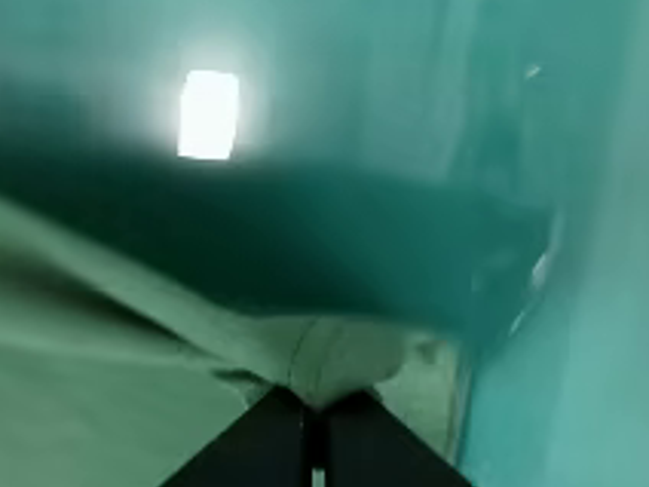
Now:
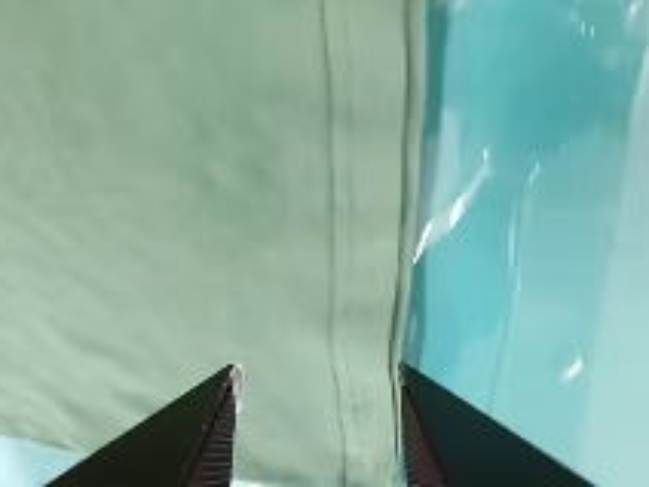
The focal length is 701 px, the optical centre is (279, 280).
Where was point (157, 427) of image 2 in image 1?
on the gripper
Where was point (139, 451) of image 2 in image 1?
on the gripper
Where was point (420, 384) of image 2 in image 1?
on the gripper
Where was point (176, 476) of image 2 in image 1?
on the gripper
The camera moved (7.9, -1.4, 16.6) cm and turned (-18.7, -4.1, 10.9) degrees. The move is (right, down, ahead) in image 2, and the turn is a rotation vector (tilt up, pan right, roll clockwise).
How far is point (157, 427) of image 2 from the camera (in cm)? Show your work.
Same point in image 1: it moves with the camera, so can't triangulate
Depth ≈ 12.7 cm
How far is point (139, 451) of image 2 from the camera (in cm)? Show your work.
Same point in image 1: it moves with the camera, so can't triangulate
Depth ≈ 11.7 cm
